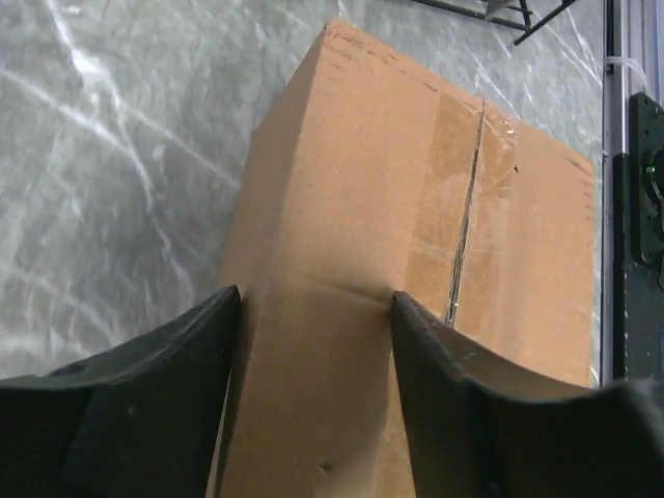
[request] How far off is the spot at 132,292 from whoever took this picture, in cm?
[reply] 20.2 cm.
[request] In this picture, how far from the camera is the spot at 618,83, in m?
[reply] 0.450 m.
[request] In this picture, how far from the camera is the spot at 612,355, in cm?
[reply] 37.1 cm.
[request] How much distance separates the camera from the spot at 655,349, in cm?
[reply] 39.2 cm.
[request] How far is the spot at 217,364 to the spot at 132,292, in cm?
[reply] 10.9 cm.
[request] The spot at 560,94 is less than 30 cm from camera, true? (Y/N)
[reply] N.
